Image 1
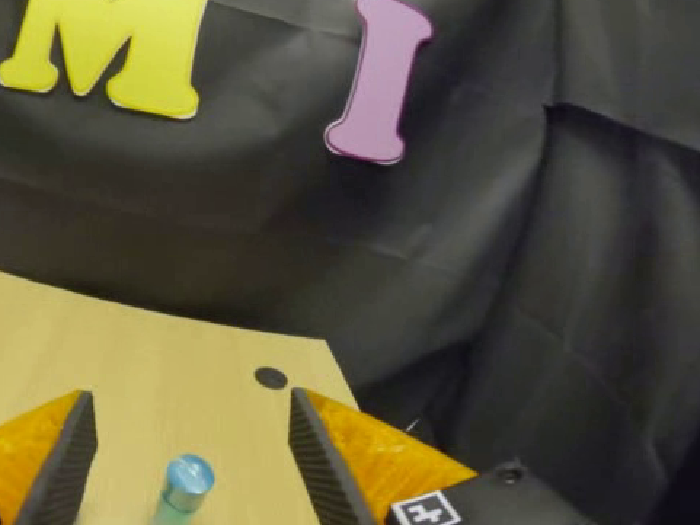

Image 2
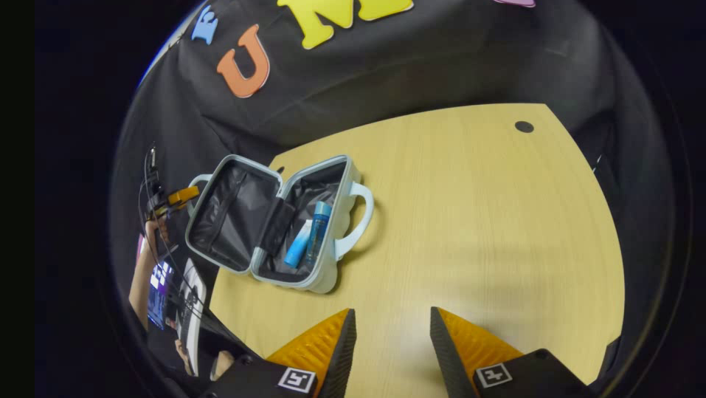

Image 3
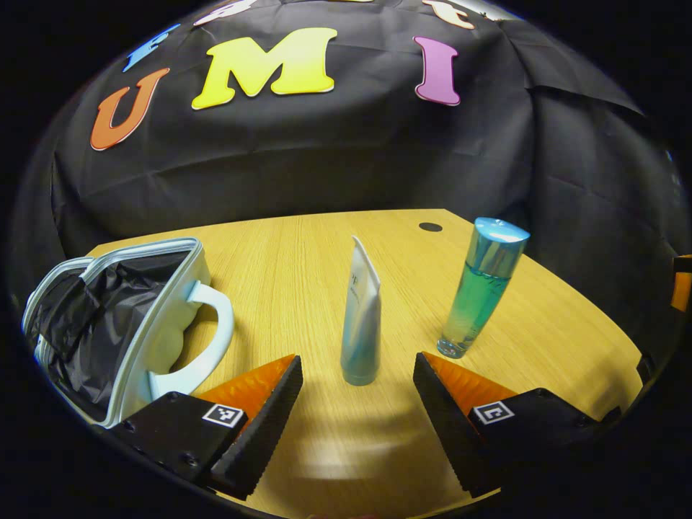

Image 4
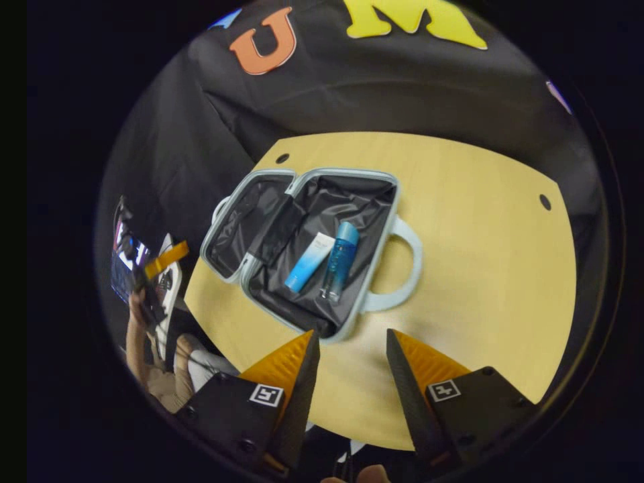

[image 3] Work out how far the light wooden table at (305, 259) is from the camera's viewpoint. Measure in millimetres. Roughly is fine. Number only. 346
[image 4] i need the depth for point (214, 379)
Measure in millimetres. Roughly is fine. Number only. 70
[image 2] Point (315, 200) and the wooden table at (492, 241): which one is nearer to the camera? wooden table at (492, 241)
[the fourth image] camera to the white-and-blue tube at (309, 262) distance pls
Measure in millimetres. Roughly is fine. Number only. 397
